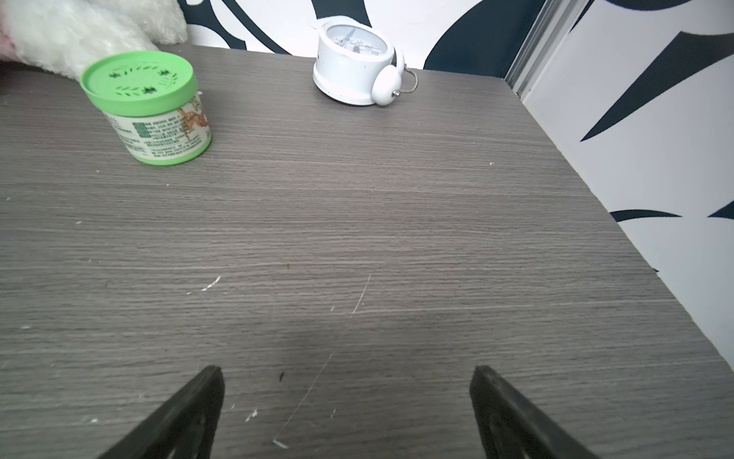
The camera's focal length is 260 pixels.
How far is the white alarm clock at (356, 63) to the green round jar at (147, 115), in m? 0.182
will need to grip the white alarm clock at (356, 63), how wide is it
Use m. 0.099
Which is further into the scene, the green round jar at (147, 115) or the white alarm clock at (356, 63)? white alarm clock
